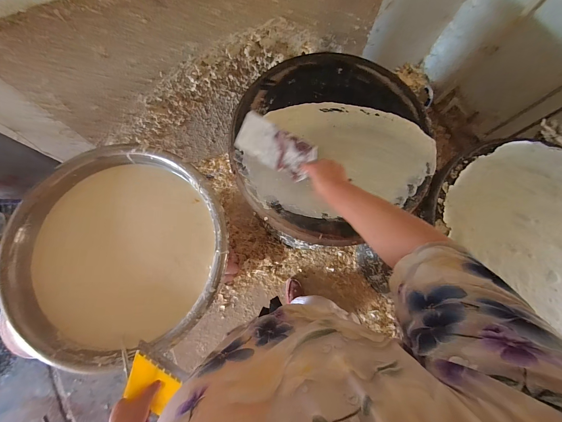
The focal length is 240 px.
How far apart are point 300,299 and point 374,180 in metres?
0.582

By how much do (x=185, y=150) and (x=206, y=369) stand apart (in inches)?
43.70

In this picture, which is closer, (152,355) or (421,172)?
(152,355)

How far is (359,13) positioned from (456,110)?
881 millimetres

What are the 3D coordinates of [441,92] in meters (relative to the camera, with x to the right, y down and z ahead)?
(0.953, -0.704, 1.453)

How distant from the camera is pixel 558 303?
1.945 feet

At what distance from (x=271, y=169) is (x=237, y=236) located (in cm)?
70.1

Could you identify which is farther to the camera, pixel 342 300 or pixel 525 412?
pixel 342 300

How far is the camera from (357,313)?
4.207ft

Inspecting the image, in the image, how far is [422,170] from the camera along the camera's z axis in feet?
2.285

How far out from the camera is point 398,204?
0.673 metres

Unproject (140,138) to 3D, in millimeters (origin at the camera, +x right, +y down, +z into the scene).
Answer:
(-574, -295, 1002)

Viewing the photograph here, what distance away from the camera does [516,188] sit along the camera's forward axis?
0.631m

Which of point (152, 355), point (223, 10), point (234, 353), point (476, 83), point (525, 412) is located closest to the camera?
point (525, 412)

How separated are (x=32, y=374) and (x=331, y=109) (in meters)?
1.854

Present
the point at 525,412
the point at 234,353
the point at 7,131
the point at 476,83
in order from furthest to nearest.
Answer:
1. the point at 476,83
2. the point at 7,131
3. the point at 234,353
4. the point at 525,412

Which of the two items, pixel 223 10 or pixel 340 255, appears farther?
pixel 340 255

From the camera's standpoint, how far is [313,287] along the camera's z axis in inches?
50.89

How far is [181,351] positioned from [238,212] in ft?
2.489

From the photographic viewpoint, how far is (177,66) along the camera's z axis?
2.609 feet

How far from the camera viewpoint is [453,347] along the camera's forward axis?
0.198 meters

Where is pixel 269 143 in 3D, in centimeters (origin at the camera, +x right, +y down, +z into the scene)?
(-3.2, -18.3, 65.9)

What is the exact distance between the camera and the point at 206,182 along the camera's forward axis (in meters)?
0.680
